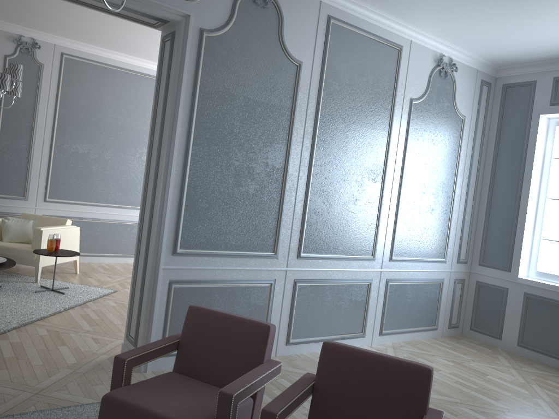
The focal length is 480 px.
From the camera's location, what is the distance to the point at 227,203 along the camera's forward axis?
3260 mm

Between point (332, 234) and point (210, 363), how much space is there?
6.05ft

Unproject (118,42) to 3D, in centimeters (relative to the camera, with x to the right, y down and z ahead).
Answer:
(-191, -188, 575)

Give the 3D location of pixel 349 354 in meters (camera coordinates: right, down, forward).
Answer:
(0.28, 0.62, 1.96)

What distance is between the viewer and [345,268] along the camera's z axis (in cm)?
395

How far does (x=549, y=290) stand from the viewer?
433 cm

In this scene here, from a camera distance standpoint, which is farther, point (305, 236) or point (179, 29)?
point (305, 236)

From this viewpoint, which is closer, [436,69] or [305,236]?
[305,236]

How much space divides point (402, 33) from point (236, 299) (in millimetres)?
2592

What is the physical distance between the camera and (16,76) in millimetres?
4288

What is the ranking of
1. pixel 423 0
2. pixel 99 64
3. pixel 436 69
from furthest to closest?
pixel 99 64, pixel 436 69, pixel 423 0

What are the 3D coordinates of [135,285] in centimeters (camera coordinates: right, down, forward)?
(-94, 55, 318)

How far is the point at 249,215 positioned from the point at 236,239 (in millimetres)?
187

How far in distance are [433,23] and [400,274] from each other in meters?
2.16

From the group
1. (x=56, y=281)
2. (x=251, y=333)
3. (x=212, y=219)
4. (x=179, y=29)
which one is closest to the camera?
(x=251, y=333)

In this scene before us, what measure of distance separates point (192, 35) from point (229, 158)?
0.80 meters

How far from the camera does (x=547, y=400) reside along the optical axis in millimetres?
3427

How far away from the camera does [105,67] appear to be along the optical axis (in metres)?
6.22

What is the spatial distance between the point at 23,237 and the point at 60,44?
239 cm

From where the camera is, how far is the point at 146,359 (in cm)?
210

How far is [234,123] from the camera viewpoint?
10.6 feet

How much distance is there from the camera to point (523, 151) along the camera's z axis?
463cm

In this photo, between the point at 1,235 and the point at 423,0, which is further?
the point at 1,235
